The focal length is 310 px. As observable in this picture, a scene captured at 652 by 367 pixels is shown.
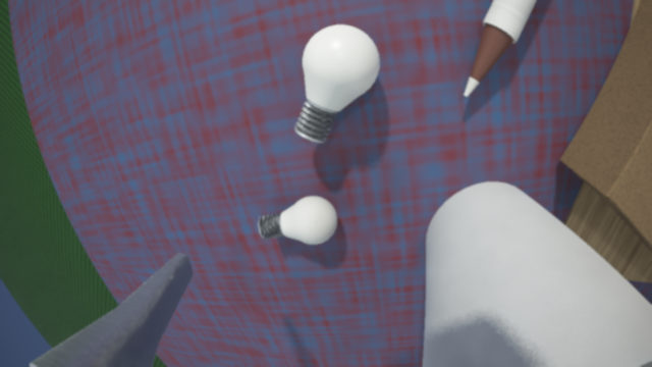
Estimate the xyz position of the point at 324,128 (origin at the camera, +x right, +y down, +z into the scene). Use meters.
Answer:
(-0.001, -0.021, 0.116)

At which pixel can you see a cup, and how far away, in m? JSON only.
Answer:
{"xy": [524, 290], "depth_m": 0.064}

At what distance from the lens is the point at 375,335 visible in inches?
7.37

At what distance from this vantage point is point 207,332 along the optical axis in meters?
0.22

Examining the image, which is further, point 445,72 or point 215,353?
point 215,353

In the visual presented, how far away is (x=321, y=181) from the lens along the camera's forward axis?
0.14m

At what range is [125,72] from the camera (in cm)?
13.4

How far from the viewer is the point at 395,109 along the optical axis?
0.13 m

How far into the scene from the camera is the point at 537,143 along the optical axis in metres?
0.12

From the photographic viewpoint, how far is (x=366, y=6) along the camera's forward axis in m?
0.11

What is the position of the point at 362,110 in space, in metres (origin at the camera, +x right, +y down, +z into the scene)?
(0.015, -0.031, 0.128)

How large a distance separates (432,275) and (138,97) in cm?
16.5

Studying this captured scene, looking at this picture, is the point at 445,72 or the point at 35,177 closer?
the point at 445,72

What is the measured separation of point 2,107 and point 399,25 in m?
2.08

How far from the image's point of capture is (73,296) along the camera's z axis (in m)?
1.57

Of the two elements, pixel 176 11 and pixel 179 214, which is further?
pixel 179 214

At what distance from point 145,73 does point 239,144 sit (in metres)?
0.07

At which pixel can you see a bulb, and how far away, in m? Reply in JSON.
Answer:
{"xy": [334, 76], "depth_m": 0.097}

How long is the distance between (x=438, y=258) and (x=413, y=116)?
0.06 metres
